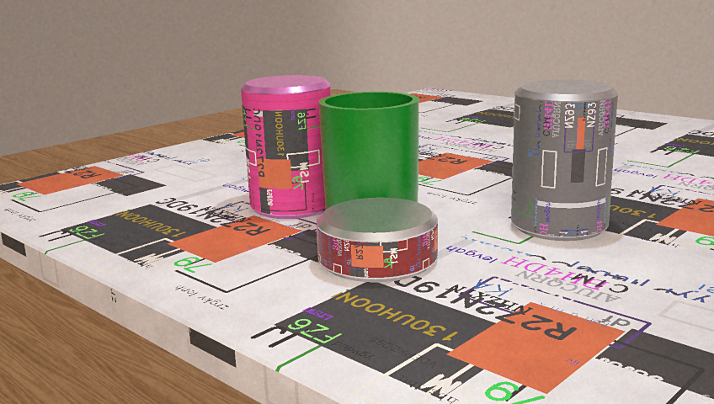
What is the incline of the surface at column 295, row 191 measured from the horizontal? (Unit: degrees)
90°.

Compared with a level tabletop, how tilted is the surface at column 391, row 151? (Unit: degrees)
89°.

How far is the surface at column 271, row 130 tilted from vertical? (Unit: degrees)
0°.

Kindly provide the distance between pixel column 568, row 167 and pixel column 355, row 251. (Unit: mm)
170 mm.

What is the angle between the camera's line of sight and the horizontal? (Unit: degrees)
18°.

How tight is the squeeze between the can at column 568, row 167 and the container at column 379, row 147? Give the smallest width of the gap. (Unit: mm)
73 mm.

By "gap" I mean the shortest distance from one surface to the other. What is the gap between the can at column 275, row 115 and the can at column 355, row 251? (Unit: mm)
69 mm.

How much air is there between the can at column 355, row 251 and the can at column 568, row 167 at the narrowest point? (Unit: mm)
76 mm.

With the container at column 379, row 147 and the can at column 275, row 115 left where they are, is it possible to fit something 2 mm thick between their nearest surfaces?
Yes.

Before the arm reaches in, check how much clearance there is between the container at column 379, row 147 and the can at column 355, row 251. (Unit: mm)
8 mm.

